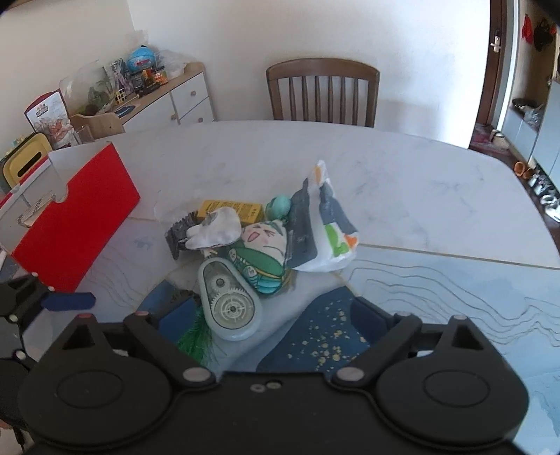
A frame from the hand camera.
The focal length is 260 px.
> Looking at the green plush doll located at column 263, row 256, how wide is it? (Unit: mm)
About 54 millimetres across.
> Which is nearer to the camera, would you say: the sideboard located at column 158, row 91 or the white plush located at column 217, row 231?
The white plush is nearer.
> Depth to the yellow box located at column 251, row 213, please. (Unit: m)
It's 0.279 metres away.
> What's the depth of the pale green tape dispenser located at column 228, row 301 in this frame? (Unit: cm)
About 22.4 centimetres.
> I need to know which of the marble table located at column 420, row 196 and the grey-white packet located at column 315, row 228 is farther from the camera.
the marble table
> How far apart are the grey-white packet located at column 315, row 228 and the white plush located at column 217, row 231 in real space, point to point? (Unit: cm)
approx 8.9 centimetres
